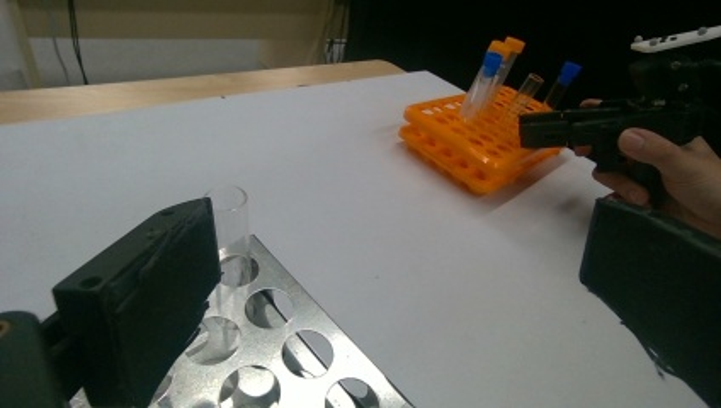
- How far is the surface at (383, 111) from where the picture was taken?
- From where the picture was taken, the surface at (383, 111) is about 49.2 cm away.
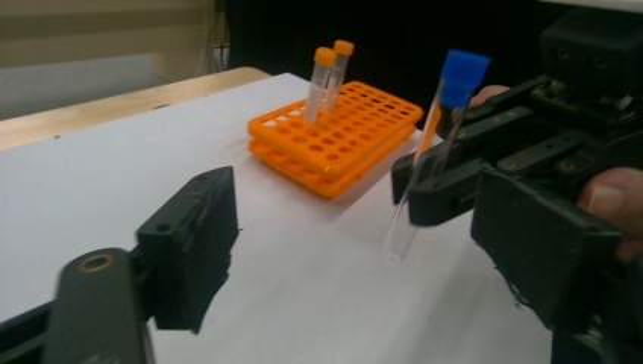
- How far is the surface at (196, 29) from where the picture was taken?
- From where the picture was taken, the surface at (196, 29) is about 167.0 cm away.
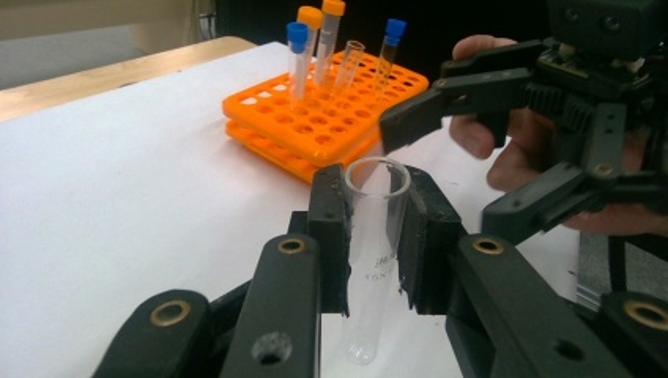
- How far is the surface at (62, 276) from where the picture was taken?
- From where the picture was taken, the surface at (62, 276) is about 21.2 cm away.
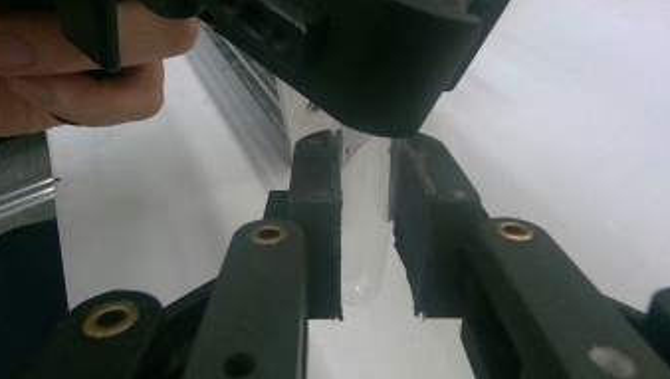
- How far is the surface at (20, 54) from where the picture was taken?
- From where the picture was taken, the surface at (20, 54) is about 11.3 cm away.
